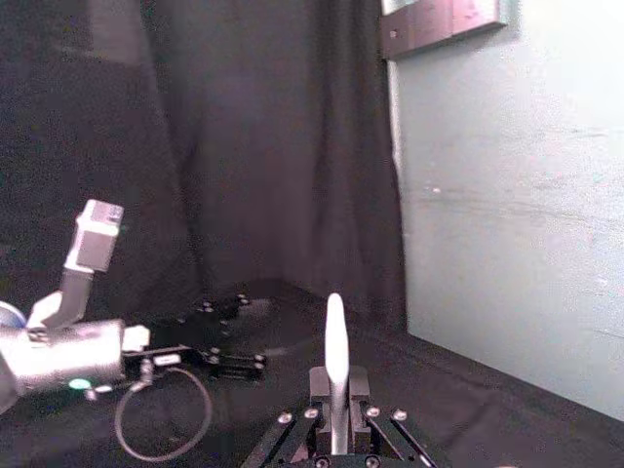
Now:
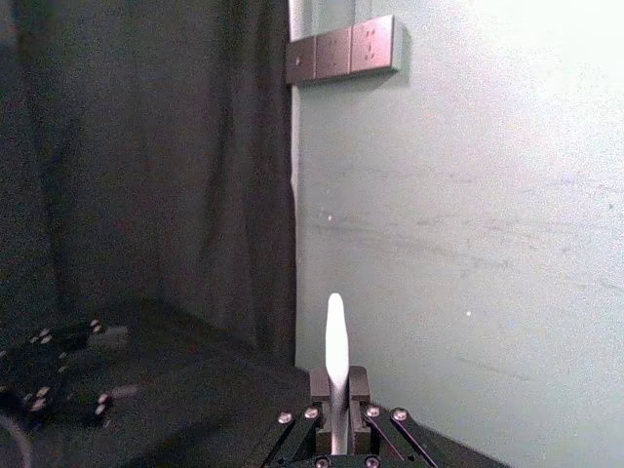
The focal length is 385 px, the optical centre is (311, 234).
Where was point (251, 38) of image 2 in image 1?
[344, 19]
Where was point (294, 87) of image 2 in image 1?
[391, 61]
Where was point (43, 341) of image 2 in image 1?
[207, 311]
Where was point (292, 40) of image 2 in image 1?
[386, 13]
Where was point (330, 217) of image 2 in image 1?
[436, 190]
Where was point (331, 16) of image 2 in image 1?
out of view
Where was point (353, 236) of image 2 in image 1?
[463, 206]
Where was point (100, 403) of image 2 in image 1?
[258, 361]
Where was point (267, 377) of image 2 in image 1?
[389, 345]
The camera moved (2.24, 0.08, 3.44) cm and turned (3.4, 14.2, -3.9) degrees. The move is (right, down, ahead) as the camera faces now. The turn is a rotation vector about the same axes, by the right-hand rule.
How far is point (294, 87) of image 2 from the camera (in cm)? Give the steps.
Same point in image 1: (391, 61)
Lens distortion: small
Without the rotation = (391, 61) rotated by (-3.4, -14.2, 3.9) degrees = (304, 94)
Parallax in x = 304 - 294 = 10 px
Pixels from centre = 304 - 311 = -7 px
Depth = (focal length × move right - pixels from centre × move ahead) / parallax = (385 × 2.24 - (-7) × 3.44) / 10 = (862.4 - (-24.08)) / 10 = 886.48 / 10 = 88.6 cm
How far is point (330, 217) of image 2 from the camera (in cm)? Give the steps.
Same point in image 1: (436, 190)
Lens distortion: small
Without the rotation = (436, 190) rotated by (-3.4, -14.2, 3.9) degrees = (338, 220)
Parallax in x = 338 - 330 = 8 px, too small to triangulate
Depth ≈ 87.8 cm
